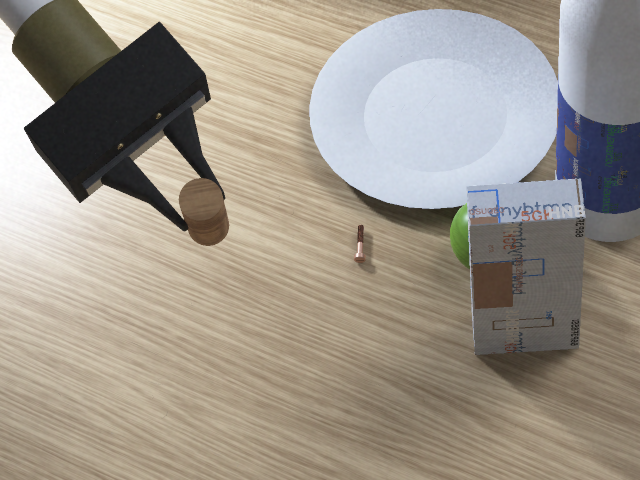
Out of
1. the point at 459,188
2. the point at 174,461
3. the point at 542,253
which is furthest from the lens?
the point at 459,188

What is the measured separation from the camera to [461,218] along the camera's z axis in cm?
144.2

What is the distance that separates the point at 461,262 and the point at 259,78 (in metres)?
0.274

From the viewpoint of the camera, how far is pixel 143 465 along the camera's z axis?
140.4cm

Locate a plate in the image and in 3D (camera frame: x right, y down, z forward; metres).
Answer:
(434,107), at (0.098, -0.113, 1.565)

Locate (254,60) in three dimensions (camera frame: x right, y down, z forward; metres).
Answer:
(-0.058, -0.158, 1.617)

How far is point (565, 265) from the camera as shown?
4.354ft

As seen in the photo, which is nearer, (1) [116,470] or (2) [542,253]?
(2) [542,253]

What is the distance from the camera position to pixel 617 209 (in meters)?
1.440

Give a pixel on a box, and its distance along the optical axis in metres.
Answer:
(526, 265), 1.326 metres

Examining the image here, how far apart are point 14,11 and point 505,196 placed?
37.1 cm

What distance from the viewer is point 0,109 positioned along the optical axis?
161.3cm

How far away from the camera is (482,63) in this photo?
1584 millimetres

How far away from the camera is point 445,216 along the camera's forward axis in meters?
1.507

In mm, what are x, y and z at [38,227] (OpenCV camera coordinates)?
(-235, -10, 1538)

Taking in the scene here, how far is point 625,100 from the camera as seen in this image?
1.326 meters

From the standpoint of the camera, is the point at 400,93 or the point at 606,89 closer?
the point at 606,89

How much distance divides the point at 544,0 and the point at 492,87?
110 millimetres

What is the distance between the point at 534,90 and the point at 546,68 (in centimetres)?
2.3
